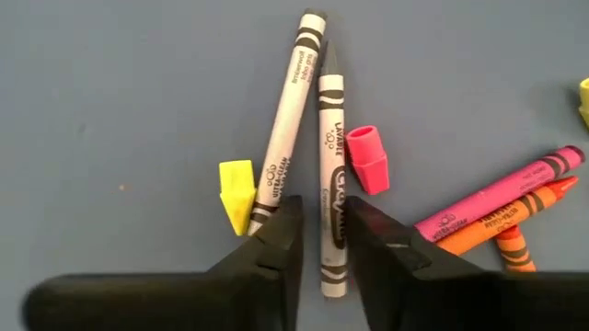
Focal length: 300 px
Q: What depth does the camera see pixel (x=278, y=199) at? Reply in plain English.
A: 98 millimeters.
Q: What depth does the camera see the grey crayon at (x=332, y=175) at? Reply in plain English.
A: 100 millimeters.
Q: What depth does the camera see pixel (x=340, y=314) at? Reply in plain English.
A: 109 millimeters.
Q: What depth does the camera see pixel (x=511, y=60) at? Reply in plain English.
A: 108 millimeters.
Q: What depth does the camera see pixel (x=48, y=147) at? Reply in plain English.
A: 96 millimeters.
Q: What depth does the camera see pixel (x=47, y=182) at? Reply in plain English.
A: 97 millimeters.
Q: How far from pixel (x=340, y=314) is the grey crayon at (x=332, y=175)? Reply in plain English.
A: 52 millimeters
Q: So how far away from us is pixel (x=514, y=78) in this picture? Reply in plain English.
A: Roughly 109 millimeters from the viewpoint.
